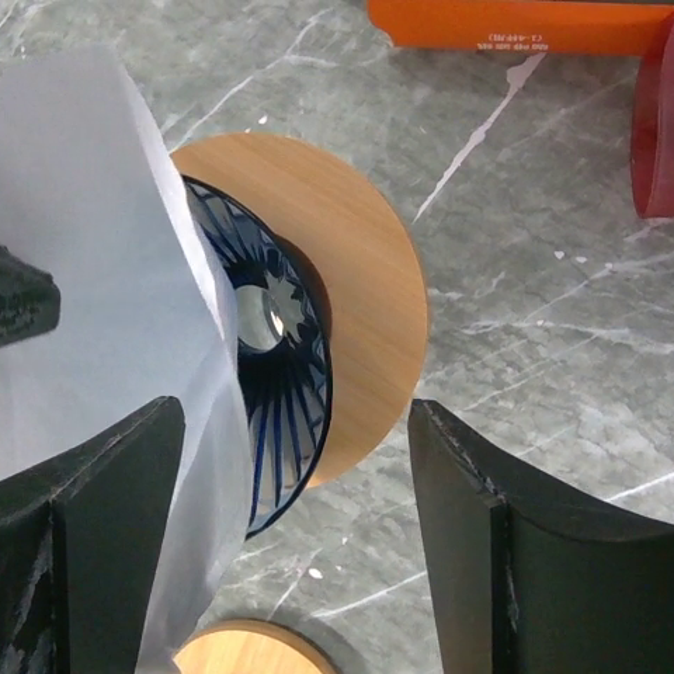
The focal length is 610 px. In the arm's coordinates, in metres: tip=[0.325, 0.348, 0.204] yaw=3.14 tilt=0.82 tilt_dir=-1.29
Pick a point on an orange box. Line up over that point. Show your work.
Orange box: pixel (628, 35)
Where the gripper would land: (343, 378)
Error right in the image ≈ 0.098 m
Error up in the image ≈ 0.135 m
Image right, in the arm's axes = (cos(yaw), sin(yaw)) = (cos(3.14), sin(3.14)) = (-1.000, 0.002)
Image up, in the arm's axes = (-sin(yaw), cos(yaw)) = (-0.002, -1.000)
Move = error right × image right + error up × image up = 0.098 × (-1.000, 0.002) + 0.135 × (-0.002, -1.000) = (-0.098, -0.135) m
New position = tip + move = (0.325, 0.348) + (-0.098, -0.135) = (0.227, 0.213) m
Length of the move = √((-0.098)² + (-0.135)²) = 0.167 m
Already lined up (within 0.02 m)? 0.167 ≥ 0.02, so no
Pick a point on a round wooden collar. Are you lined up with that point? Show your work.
Round wooden collar: pixel (309, 195)
Where the gripper would land: (343, 378)
Error right in the image ≈ -0.011 m
Error up in the image ≈ 0.058 m
Image right, in the arm's axes = (cos(yaw), sin(yaw)) = (cos(3.14), sin(3.14)) = (-1.000, 0.002)
Image up, in the arm's axes = (-sin(yaw), cos(yaw)) = (-0.002, -1.000)
Move = error right × image right + error up × image up = -0.011 × (-1.000, 0.002) + 0.058 × (-0.002, -1.000) = (0.011, -0.058) m
New position = tip + move = (0.325, 0.348) + (0.011, -0.058) = (0.336, 0.290) m
Length of the move = √(0.011² + (-0.058)²) = 0.059 m
Lined up (within 0.02 m)? 0.059 ≥ 0.02, so no
